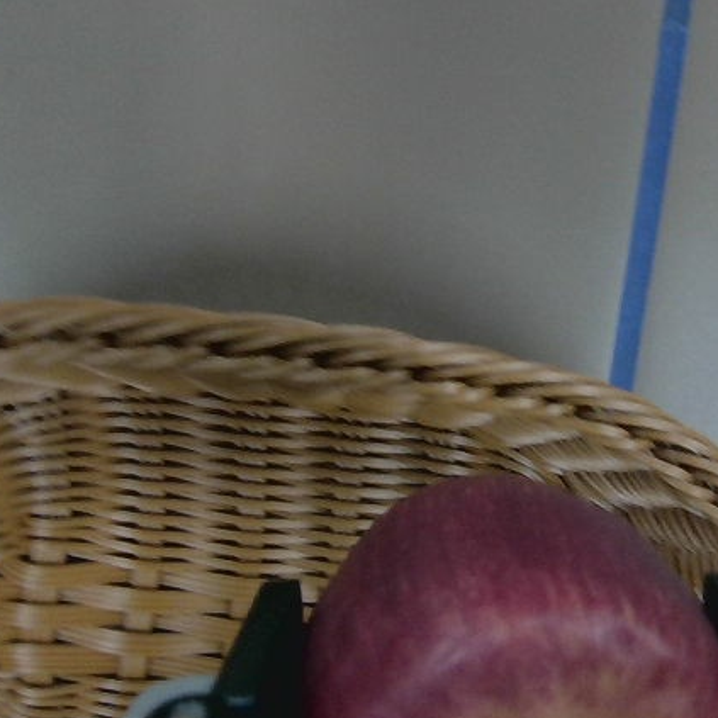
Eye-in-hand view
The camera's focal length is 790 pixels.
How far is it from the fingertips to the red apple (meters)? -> Distance is 0.033 metres.
